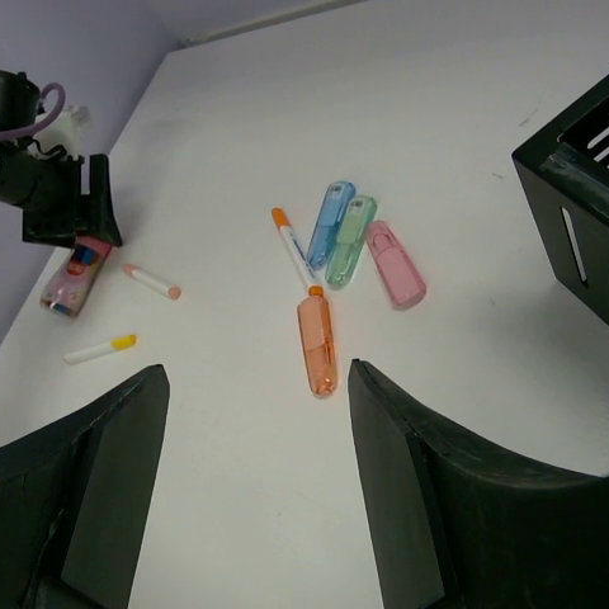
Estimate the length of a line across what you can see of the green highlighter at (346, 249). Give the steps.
Physical span ≈ 8.4 cm
Edge pixels: (332, 287), (366, 197)
Span in the image = √((366 − 332)² + (287 − 197)²) = 96 px
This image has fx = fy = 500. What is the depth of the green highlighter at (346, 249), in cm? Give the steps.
Depth = focal length × physical span / span in the image = 500 × 8.4 / 96 = 43.8 cm
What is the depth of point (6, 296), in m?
0.770
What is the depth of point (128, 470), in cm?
10.9
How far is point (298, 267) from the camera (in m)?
0.449
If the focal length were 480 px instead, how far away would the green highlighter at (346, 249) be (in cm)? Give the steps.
Depth = focal length × physical span / span in the image = 480 × 8.4 / 96 = 42.0 cm
